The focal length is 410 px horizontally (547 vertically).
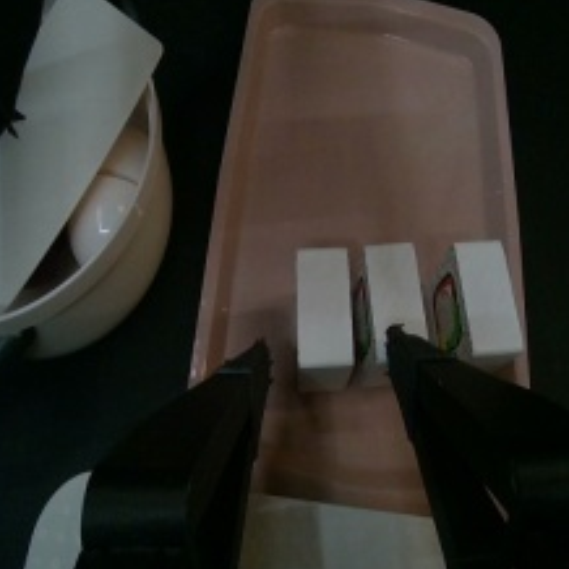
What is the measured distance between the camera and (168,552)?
0.233ft

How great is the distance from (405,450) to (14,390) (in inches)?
6.61

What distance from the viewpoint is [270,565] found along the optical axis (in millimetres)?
143

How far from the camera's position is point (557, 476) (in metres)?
0.07

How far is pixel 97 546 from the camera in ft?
0.23

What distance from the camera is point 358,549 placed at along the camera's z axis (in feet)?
0.48

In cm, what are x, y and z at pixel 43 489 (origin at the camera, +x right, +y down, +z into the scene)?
(-9.6, 6.1, 16.7)

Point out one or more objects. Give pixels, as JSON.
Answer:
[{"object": "round white bowl", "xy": [129, 283]}, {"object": "flat pink tray", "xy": [364, 163]}]

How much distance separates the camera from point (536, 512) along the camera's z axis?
0.07 meters

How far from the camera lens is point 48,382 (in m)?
0.18

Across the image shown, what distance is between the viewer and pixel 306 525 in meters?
0.15

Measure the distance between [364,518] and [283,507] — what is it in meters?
0.03

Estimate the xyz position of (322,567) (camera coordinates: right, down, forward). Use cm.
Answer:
(1.3, 7.5, 14.4)
